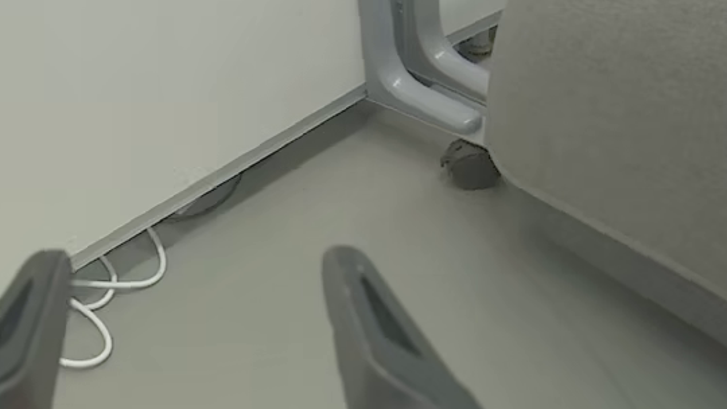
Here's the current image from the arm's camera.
The photo places pixel (x=540, y=256) at a depth of 723 millimetres.
Measured from the camera, pixel (x=640, y=77) is 482 millimetres away.
The depth of pixel (x=197, y=46) is 654 millimetres.
Seen from the camera, pixel (x=54, y=41) lies at a depth of 544 millimetres.
Measured from the camera, pixel (x=269, y=263) is 741 millimetres away.
